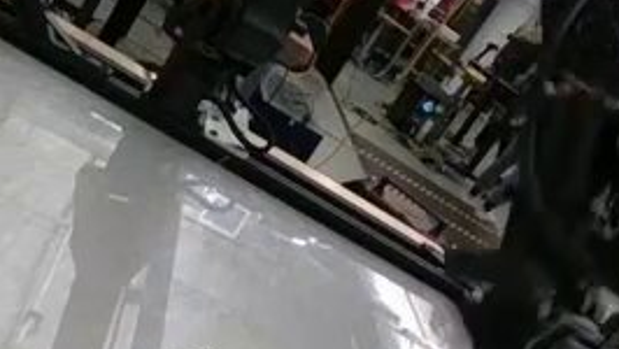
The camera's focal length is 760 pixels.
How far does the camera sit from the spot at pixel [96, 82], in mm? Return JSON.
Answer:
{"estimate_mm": 709}
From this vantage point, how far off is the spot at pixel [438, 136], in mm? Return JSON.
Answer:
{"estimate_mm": 3902}
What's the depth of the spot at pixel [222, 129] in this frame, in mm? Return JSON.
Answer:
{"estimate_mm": 766}
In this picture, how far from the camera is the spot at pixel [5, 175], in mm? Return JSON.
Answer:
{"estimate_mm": 453}
